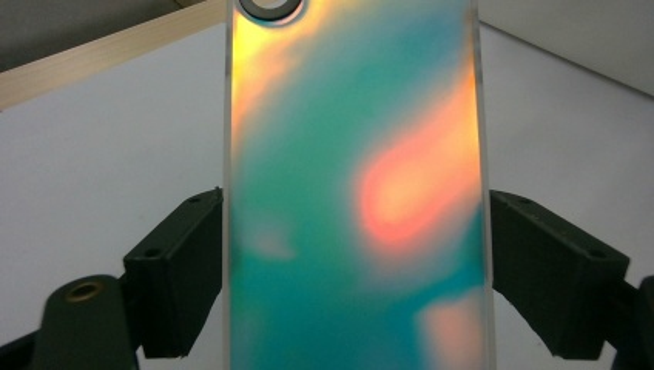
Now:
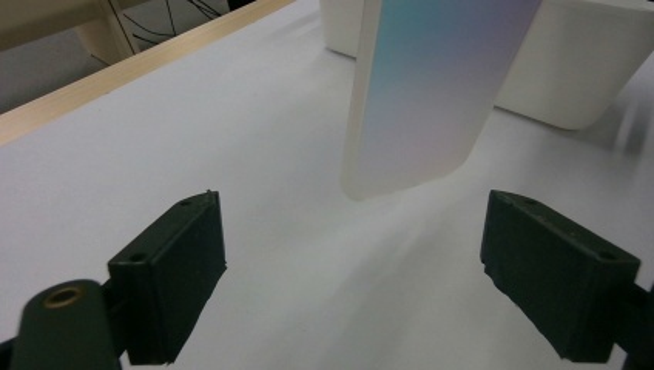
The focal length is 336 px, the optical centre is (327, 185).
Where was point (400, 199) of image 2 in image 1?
[527, 169]
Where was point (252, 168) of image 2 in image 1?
hidden
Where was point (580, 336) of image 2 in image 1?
on the gripper
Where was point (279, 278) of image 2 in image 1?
hidden
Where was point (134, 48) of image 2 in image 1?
out of view
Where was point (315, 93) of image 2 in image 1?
hidden
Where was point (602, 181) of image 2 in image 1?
out of view
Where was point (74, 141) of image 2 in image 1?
[200, 64]
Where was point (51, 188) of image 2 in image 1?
[184, 105]
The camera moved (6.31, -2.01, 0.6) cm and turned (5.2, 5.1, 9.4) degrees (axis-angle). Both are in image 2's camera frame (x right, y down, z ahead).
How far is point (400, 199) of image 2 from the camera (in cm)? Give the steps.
Match in image 1: (527, 169)
Lens distortion: small
With the camera's turn undone = (527, 169) rotated by (-5.2, -5.1, -9.4) degrees = (485, 171)
Parallax in x = 485 - 400 = 85 px
Pixels from centre = 485 - 327 = 158 px
Depth = (focal length * move right - pixels from centre * move ahead) / parallax = (336 * 6.31 - 158 * 0.6) / 85 = (2120.16 - 94.8) / 85 = 2025.36 / 85 = 23.8 cm
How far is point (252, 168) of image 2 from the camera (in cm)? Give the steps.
Match in image 1: hidden, so can't triangulate
Depth by eye: about 25.6 cm
